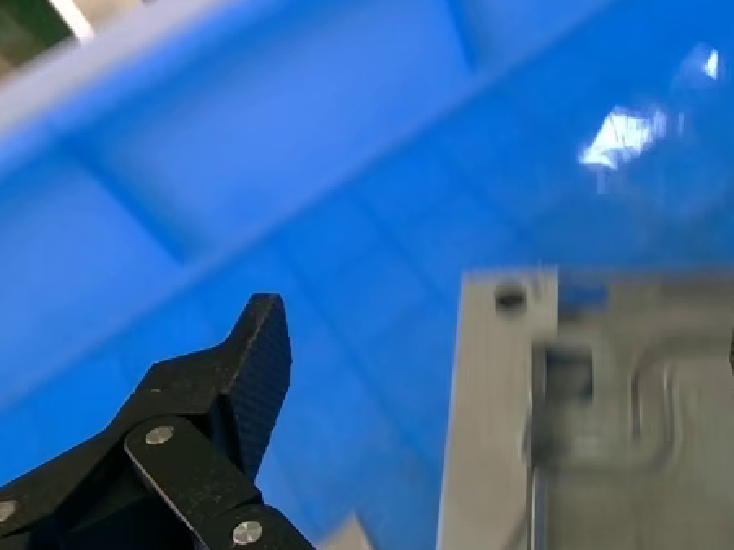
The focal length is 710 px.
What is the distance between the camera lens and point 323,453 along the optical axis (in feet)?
0.869

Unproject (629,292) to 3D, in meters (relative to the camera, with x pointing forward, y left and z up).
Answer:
(0.244, -0.094, -0.006)

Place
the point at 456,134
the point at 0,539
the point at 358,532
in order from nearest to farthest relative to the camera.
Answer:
the point at 0,539 < the point at 358,532 < the point at 456,134

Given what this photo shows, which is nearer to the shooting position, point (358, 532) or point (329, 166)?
point (358, 532)

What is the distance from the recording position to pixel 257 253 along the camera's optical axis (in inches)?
13.16

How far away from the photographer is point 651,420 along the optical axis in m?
0.218

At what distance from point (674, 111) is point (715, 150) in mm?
29

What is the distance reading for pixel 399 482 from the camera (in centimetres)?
24.7

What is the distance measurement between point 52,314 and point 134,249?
0.143 feet

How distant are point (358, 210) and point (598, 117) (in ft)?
0.384

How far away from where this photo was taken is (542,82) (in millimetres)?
334

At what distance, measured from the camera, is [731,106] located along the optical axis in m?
0.288

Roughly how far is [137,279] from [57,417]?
0.220ft

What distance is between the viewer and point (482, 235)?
296 millimetres

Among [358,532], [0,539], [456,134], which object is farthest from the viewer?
[456,134]

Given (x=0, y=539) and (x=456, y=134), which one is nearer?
(x=0, y=539)

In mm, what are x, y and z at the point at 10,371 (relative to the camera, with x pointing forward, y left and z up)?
(327, 152, -42)

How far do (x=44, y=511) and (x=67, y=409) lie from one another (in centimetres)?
23.9

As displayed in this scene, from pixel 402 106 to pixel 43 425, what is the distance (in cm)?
21.1

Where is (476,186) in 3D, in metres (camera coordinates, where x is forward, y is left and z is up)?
(0.313, -0.049, 0.040)

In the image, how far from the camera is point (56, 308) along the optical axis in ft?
1.042

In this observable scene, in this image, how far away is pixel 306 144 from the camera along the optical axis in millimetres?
322
